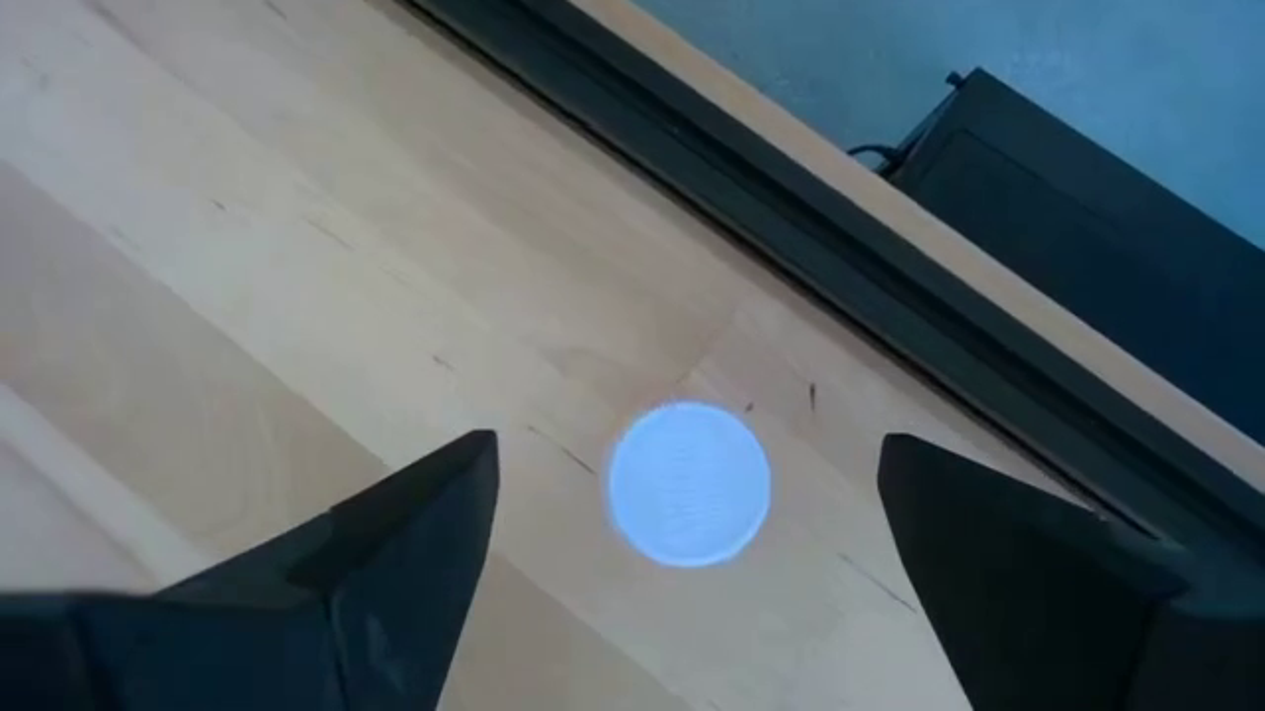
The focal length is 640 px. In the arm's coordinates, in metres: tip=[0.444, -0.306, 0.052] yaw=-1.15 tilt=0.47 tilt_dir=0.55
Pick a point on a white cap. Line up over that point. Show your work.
White cap: pixel (686, 474)
Going straight down, the gripper lands at: (694, 458)
Error right in the image ≈ -0.001 m
Error up in the image ≈ -0.002 m
Image right, in the arm's axes = (cos(yaw), sin(yaw)) = (cos(-1.15), sin(-1.15)) = (0.408, -0.913)
Image up, in the arm's axes = (-sin(yaw), cos(yaw)) = (0.913, 0.408)
Move = error right * image right + error up * image up = -0.001 * (0.408, -0.913) + (-0.002) * (0.913, 0.408) = (-0.002, 0.000) m
New position = tip + move = (0.444, -0.306) + (-0.002, 0.000) = (0.442, -0.306) m
Distance to move = sqrt((-0.002)^2 + 0.000^2) = 0.002 m
Lined up before moving (within 0.02 m)? 0.002 < 0.02, so yes
